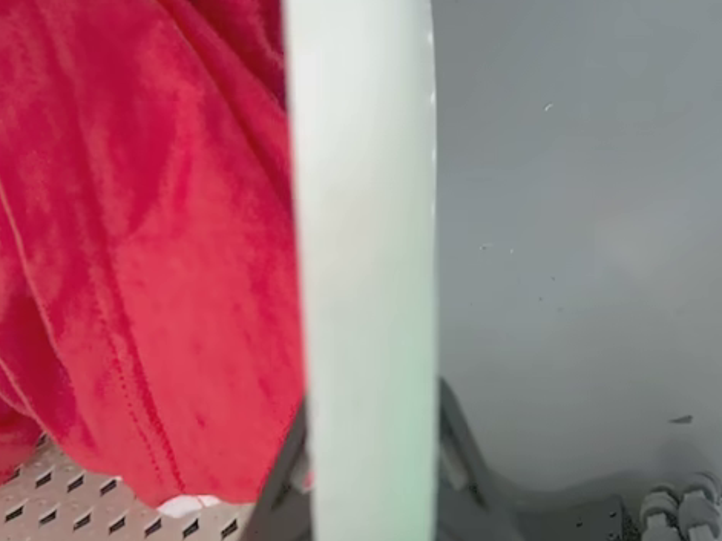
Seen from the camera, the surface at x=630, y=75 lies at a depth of 39.7 centimeters.
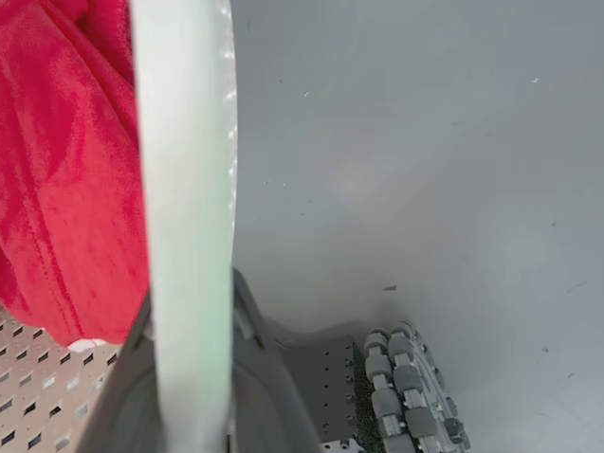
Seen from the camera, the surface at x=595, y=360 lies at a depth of 49.0 centimeters.
